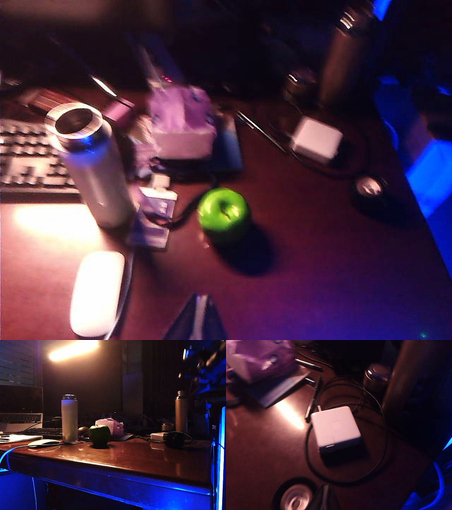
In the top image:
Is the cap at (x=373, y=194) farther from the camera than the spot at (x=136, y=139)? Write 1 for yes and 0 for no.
0

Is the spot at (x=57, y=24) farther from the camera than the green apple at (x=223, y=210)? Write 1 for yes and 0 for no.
1

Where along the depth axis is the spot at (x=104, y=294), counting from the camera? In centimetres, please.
43.8 centimetres

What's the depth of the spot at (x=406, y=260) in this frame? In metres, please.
0.511 metres

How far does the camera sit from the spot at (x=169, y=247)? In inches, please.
19.8 inches

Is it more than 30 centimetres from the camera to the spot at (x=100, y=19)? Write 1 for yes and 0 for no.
1

